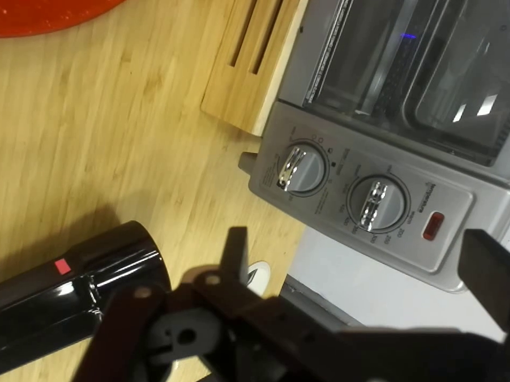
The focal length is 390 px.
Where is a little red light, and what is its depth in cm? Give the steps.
Location: (432, 225)
Edge pixels: (427, 239), (439, 212)
Span in pixels = √((439 − 427)² + (239 − 212)²) = 30 px
Actual span ≈ 2.0 cm
Depth = focal length × actual span / span in pixels = 390 × 2.0 / 30 = 26.0 cm
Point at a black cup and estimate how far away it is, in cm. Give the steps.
Location: (56, 298)
Edge pixels: (36, 268), (72, 344)
Span in pixels = √((72 − 36)² + (344 − 268)²) = 84 px
Actual span ≈ 6.0 cm
Depth = focal length × actual span / span in pixels = 390 × 6.0 / 84 = 27.9 cm
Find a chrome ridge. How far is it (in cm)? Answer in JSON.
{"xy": [372, 207], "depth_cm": 26.7}
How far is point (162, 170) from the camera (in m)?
0.348
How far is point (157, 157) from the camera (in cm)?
33.8
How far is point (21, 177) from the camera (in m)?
0.263
